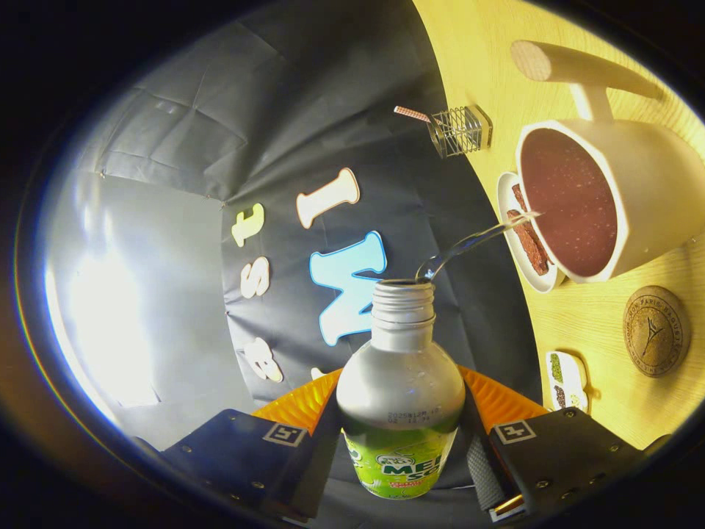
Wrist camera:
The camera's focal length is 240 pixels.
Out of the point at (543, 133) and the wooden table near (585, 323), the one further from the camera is the wooden table near (585, 323).
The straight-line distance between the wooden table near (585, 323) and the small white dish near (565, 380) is 11.8 centimeters.
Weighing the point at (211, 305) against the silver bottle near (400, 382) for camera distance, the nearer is the silver bottle near (400, 382).
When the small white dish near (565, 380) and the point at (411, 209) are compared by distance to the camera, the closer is the small white dish near (565, 380).
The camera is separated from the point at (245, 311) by 106.3 centimeters.
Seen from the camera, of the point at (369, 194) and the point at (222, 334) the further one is the point at (222, 334).
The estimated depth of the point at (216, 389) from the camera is 104.1 centimeters.
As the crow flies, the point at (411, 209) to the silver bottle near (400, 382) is 66.8 centimeters.
